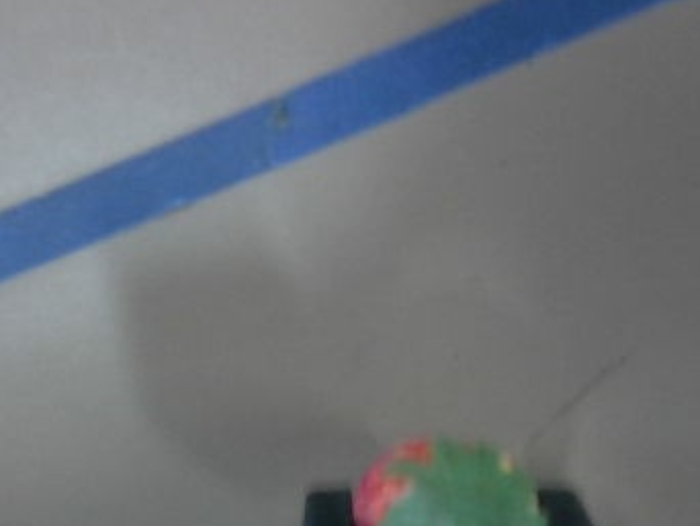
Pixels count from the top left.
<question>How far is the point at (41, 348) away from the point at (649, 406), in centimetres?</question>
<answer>10.3 centimeters.</answer>
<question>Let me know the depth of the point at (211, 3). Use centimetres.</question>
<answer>14.2 centimeters.</answer>
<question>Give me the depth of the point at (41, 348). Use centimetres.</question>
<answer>15.5 centimeters.</answer>
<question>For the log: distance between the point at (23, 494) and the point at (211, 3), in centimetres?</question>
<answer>8.7 centimeters.</answer>
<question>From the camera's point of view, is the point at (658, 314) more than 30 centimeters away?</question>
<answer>Nope.</answer>
